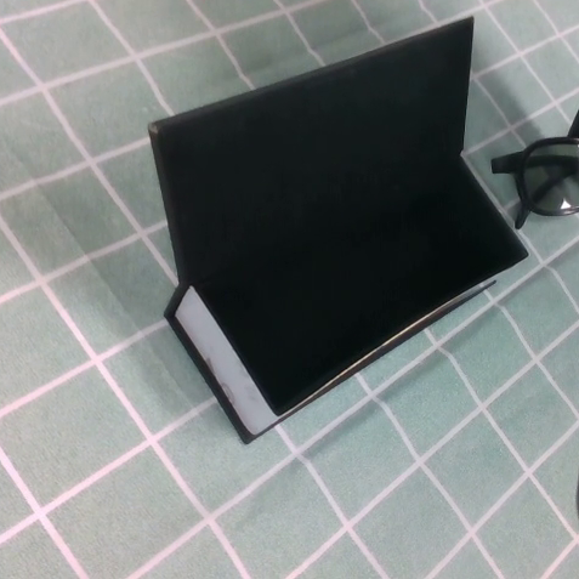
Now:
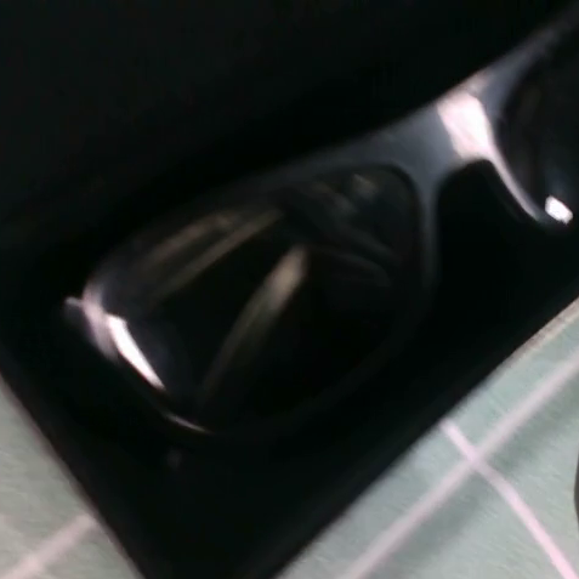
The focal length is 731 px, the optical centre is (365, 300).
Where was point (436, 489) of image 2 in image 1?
[355, 405]
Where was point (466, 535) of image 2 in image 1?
[367, 425]
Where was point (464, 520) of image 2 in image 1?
[366, 419]
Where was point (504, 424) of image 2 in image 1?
[385, 382]
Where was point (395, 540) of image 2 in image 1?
[337, 423]
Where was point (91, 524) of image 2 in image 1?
[214, 401]
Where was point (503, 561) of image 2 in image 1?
[381, 437]
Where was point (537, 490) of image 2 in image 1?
[397, 411]
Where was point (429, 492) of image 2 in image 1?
[352, 406]
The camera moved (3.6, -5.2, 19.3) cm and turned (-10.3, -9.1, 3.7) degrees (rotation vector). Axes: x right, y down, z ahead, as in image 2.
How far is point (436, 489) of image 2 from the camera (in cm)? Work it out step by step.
Match in image 1: (355, 405)
Lens distortion: small
Corrected for the turn = (355, 405) rotated by (10.3, 9.1, -3.7) degrees = (474, 270)
Disparity in y = 270 − 489 = -219 px
Pixels from centre = 270 − 300 = -30 px
Depth = (focal length × move down − pixels from centre × move ahead) ÷ disparity = (731 × (-5.2) − (-30) × 19.3) ÷ (-219) = (-3801.2 − (-579)) ÷ (-219) = -3222.2 ÷ (-219) = 14.7 cm
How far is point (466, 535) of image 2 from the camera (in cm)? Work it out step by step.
Match in image 1: (367, 425)
Lens distortion: small
Corrected for the turn = (367, 425) rotated by (10.3, 9.1, -3.7) degrees = (487, 289)
Disparity in y = 289 − 535 = -246 px
Pixels from centre = 289 − 300 = -11 px
Depth = (focal length × move down − pixels from centre × move ahead) ÷ disparity = (731 × (-5.2) − (-11) × 19.3) ÷ (-246) = (-3801.2 − (-212.3)) ÷ (-246) = -3588.9 ÷ (-246) = 14.6 cm
